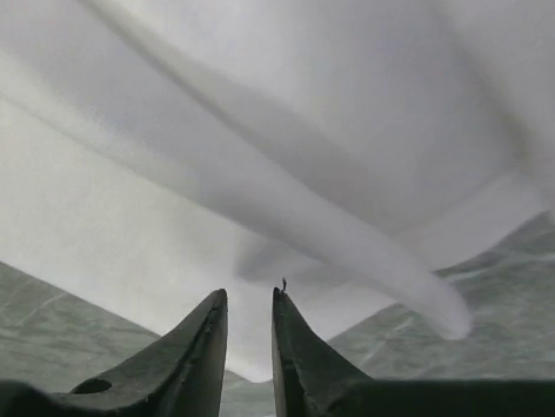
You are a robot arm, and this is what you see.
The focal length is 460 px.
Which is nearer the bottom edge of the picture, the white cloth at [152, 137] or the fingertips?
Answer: the fingertips
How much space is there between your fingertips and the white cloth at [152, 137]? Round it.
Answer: ~6 centimetres
